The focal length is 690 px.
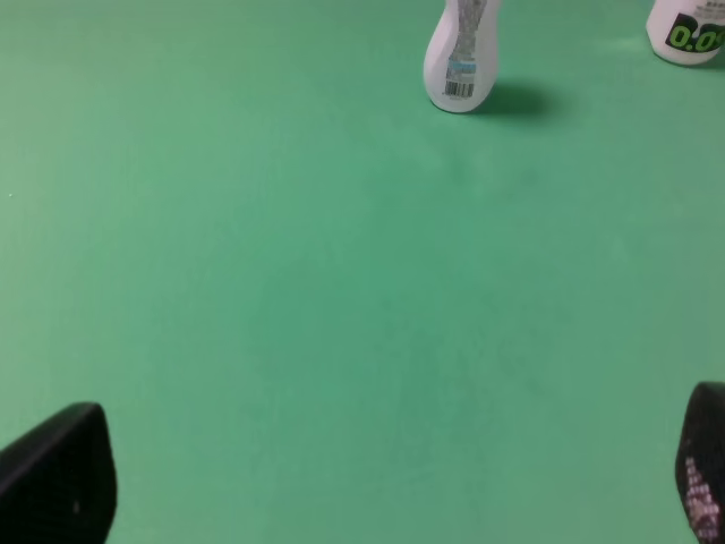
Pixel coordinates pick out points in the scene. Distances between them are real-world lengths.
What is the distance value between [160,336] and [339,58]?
25.0 cm

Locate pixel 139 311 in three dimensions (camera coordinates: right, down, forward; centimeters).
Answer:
(-12.5, 2.4, 39.1)

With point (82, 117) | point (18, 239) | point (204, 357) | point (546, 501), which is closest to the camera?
point (546, 501)

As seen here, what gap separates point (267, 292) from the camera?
15.73 inches

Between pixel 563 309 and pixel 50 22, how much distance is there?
1.397 ft

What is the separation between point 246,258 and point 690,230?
0.903ft

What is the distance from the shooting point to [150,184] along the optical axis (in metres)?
0.442

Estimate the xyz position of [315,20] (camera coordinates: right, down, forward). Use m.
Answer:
(-0.035, -0.190, 0.533)

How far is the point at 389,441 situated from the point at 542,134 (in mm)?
244

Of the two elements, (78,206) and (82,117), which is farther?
(82,117)

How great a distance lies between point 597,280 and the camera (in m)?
0.411

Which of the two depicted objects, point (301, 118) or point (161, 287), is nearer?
point (161, 287)

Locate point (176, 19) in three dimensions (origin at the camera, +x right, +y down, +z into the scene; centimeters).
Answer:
(-14.1, -18.9, 52.8)

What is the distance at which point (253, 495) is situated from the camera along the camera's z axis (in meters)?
0.337

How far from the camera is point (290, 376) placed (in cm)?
37.1

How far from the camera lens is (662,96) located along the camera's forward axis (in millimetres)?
498

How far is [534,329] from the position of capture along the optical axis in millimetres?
391

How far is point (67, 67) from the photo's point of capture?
0.497 meters

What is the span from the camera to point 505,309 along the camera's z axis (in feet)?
1.305

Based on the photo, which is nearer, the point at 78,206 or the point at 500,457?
the point at 500,457

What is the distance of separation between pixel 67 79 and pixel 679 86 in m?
0.438

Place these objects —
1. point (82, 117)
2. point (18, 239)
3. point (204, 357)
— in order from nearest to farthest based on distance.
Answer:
point (204, 357)
point (18, 239)
point (82, 117)

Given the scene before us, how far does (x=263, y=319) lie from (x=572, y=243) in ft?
0.636
